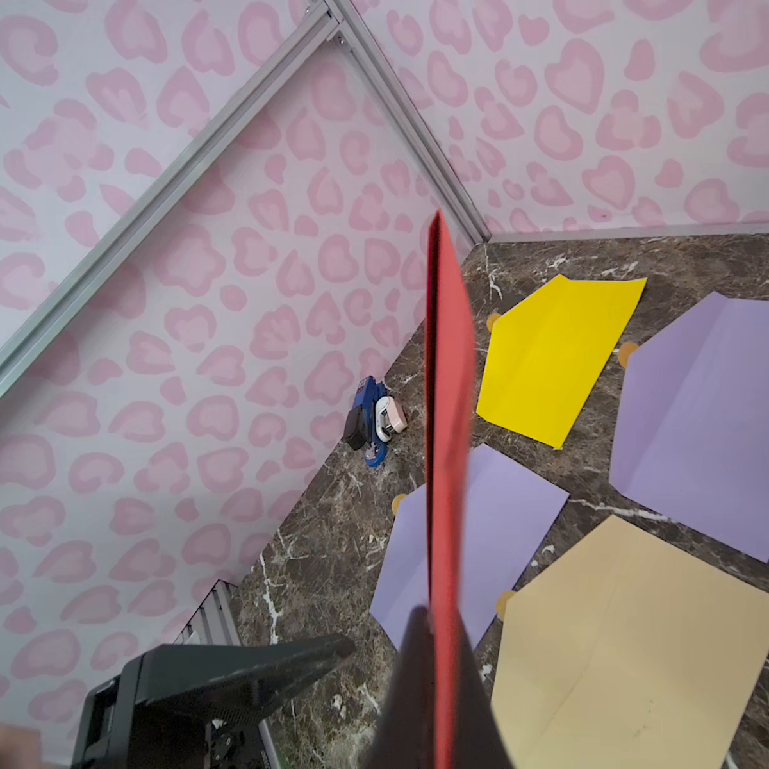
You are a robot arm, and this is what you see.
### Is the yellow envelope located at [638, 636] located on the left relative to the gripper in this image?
No

